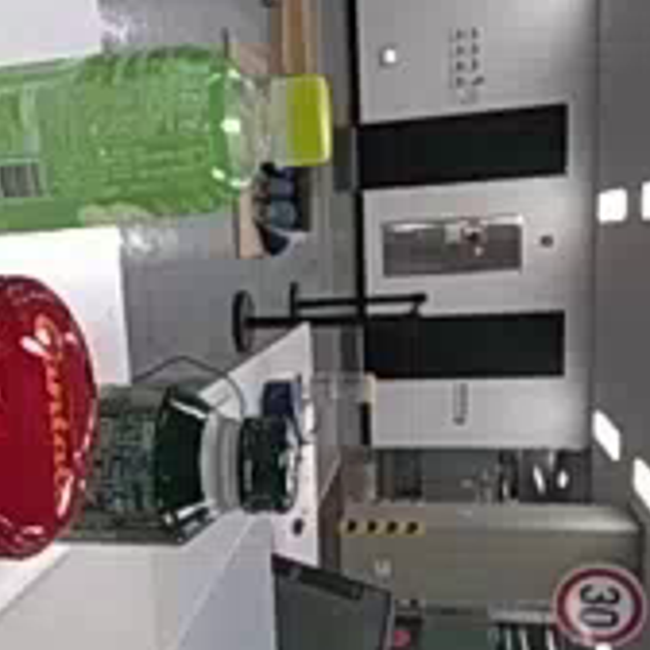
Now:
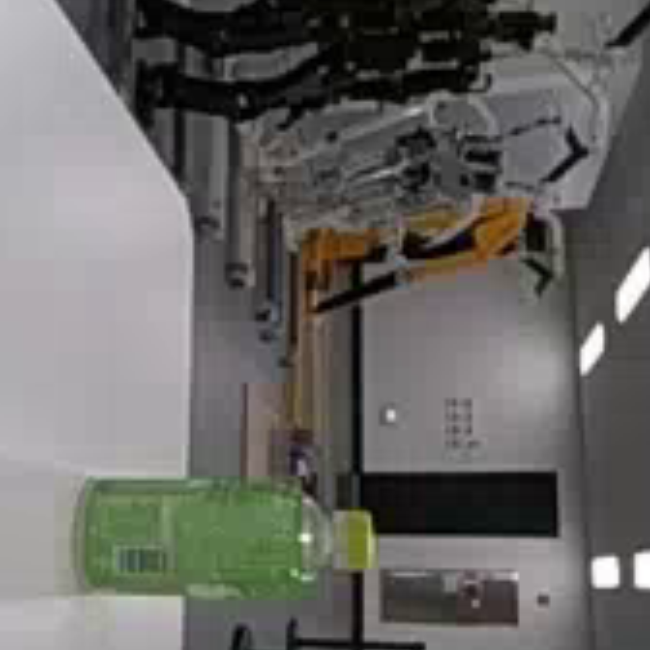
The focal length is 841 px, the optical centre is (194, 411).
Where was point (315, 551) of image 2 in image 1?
[246, 143]
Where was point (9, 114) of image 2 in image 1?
out of view
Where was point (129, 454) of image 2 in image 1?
out of view
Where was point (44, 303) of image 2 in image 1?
out of view
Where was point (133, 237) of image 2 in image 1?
out of view
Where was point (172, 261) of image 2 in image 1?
out of view
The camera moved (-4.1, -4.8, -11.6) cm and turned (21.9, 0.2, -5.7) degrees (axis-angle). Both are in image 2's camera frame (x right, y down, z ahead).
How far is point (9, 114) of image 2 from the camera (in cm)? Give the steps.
Same point in image 1: out of view, so can't triangulate
Estimated depth ≈ 38.8 cm
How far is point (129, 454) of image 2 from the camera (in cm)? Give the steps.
Same point in image 1: out of view, so can't triangulate
Estimated depth ≈ 53.5 cm
